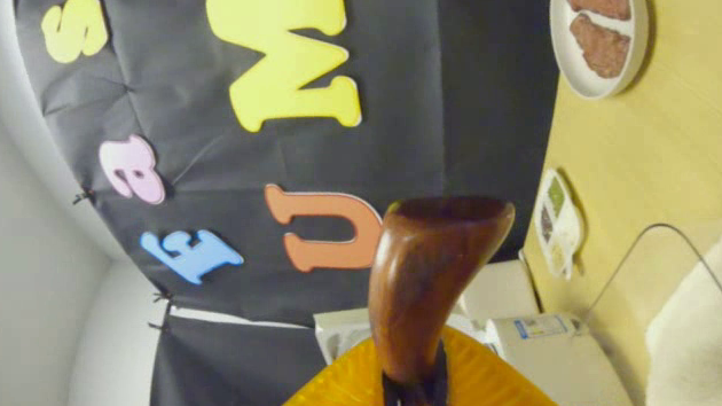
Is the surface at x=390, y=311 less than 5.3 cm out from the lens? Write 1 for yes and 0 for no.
0

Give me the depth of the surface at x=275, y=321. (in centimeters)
105.6

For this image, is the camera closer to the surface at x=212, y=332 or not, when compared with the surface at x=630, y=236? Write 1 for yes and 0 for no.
0

